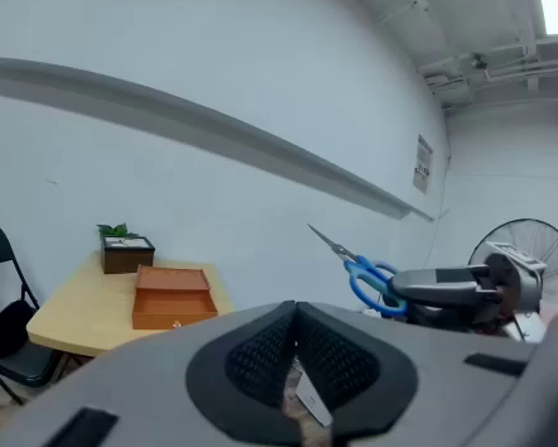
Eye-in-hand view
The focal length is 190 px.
In this photo, of the orange box at (171, 297) and the scissors at (362, 272), the one closer to the camera is the scissors.
Straight-line distance, the orange box at (171, 297) to the spot at pixel (192, 176): 0.59 metres.
The range from the camera to the spot at pixel (193, 256) is 0.99 metres.
A straight line from the spot at pixel (394, 111) to the scissors at (362, 272) would be 1.81 metres long.
Measured from the camera, the spot at pixel (192, 176) is 0.92 metres away.
The camera's distance to the spot at pixel (260, 110) is greater than its distance to the spot at pixel (182, 323) by 0.36 metres.
From the spot at pixel (134, 220) to the spot at pixel (193, 256) it is 0.36 metres.
